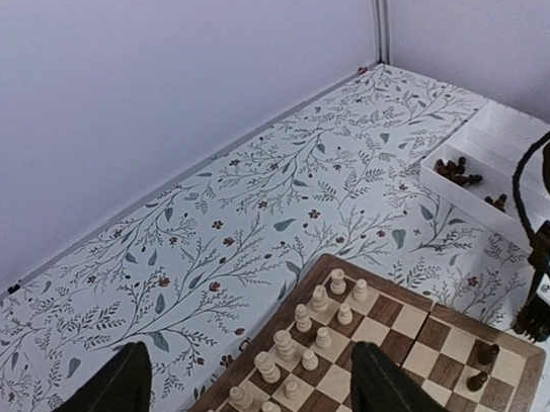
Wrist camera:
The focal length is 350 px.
Seen from the wrist camera, the dark brown pawn at pixel (487, 355) sits off the gripper axis vertically, at 167 mm down.
The board at pixel (428, 338) lies roughly 283 mm from the fingertips.
Moving straight along its axis, the tool tip reaches the level of the dark brown pawn at pixel (487, 355) after 94 mm.
The side offset from the fingertips to the dark brown pawn at pixel (487, 355) works out to 228 mm right.
